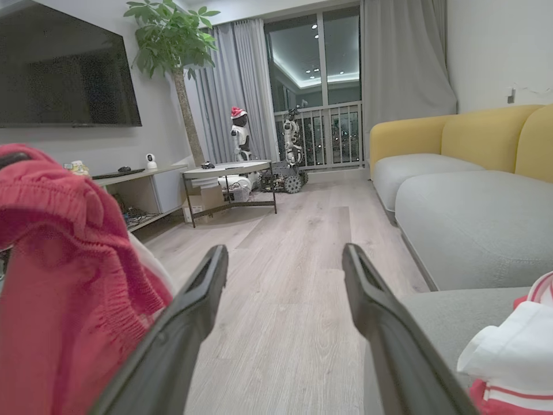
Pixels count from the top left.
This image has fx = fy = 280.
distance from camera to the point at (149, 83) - 9.1 ft
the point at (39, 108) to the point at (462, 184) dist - 7.6 ft
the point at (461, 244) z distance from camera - 2.6 ft
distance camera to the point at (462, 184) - 4.0 ft
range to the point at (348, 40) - 11.8 ft
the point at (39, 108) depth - 5.6 ft
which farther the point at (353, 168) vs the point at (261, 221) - The point at (353, 168)
